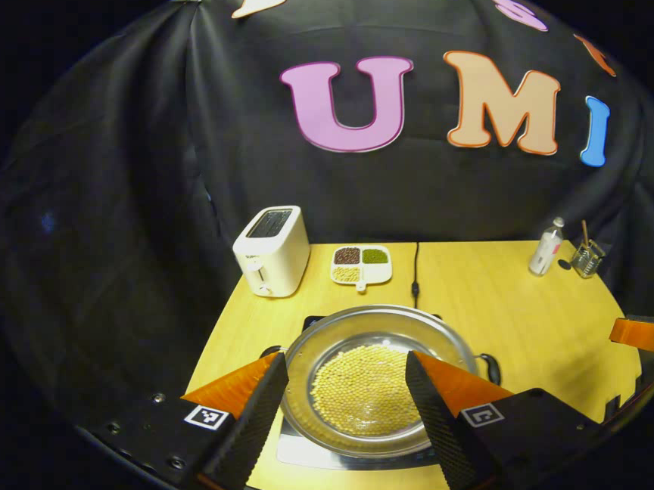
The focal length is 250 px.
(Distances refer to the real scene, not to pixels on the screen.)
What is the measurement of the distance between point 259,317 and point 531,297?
680 millimetres

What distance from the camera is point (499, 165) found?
19.63 inches

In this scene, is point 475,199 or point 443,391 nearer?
point 443,391

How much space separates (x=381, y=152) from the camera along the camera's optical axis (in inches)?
21.81

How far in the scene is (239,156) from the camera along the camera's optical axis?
601mm

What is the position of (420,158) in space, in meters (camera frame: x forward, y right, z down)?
(0.543, 0.231, -0.252)

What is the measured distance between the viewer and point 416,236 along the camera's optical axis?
2.327 ft

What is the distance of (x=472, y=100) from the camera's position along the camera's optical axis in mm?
399

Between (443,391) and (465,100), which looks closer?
(443,391)

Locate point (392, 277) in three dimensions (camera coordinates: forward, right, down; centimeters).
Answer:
(58.3, 16.3, 9.1)

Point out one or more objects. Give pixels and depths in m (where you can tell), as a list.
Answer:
- divided dish [360, 265]: 0.613 m
- small loop handle [490, 367]: 0.313 m
- bottle [546, 247]: 0.448 m
- black cable [415, 268]
- induction cooktop [314, 451]
- white toaster [272, 250]: 0.477 m

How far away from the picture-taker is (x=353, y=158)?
0.579 m

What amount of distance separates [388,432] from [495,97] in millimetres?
800

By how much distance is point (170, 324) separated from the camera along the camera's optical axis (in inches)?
19.46

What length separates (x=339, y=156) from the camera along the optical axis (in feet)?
1.903

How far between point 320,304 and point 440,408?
0.473 metres

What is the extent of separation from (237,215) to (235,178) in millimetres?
133
